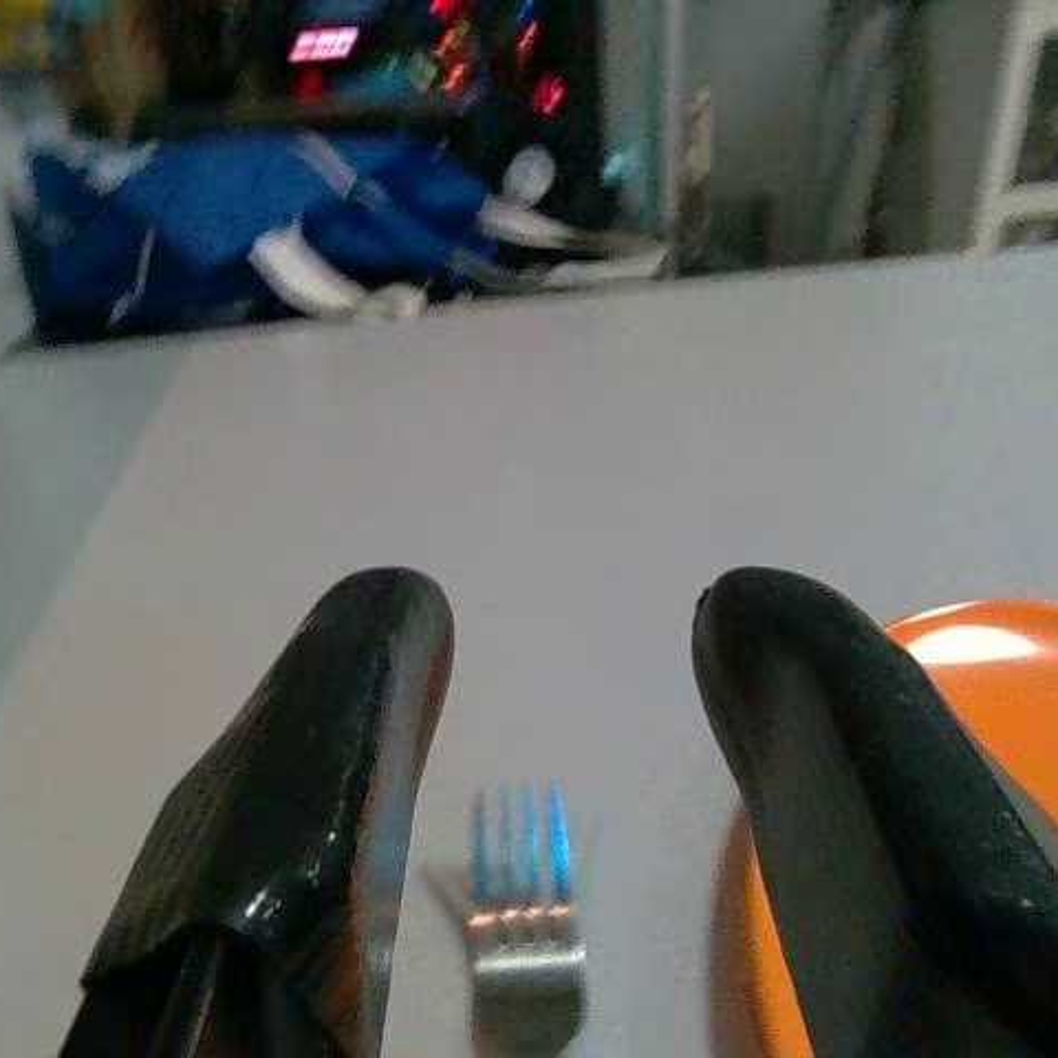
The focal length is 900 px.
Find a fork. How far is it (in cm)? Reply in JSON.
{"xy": [525, 937], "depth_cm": 20.3}
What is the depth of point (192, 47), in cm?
104.3
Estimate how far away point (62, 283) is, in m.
0.712
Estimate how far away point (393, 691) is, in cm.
7.5
